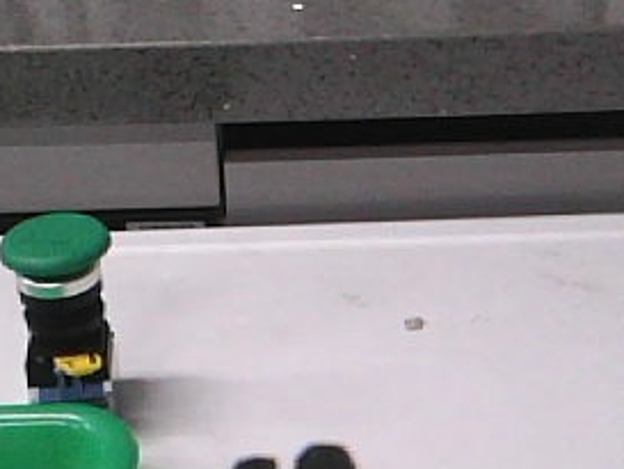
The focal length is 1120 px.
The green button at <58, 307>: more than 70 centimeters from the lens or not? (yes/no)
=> no
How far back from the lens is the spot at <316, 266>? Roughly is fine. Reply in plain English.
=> The z-distance from the camera to the spot at <316, 266> is 52 centimeters.
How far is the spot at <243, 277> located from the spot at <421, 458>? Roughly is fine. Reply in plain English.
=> The distance of the spot at <243, 277> from the spot at <421, 458> is about 15 centimeters.
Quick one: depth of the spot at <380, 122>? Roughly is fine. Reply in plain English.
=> The camera is separated from the spot at <380, 122> by 55 centimeters.
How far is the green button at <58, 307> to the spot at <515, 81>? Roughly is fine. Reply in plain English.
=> Measured in 3D, the distance from the green button at <58, 307> to the spot at <515, 81> is 24 centimeters.
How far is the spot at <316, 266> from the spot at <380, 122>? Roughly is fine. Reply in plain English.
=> The distance of the spot at <316, 266> from the spot at <380, 122> is about 8 centimeters.
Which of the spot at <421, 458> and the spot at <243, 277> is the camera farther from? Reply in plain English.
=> In terms of distance to the camera, between the spot at <421, 458> and the spot at <243, 277> the larger belongs to the spot at <243, 277>.
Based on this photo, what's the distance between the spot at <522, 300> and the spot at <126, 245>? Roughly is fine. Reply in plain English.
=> Measured point to point, the spot at <522, 300> and the spot at <126, 245> are 19 centimeters apart.
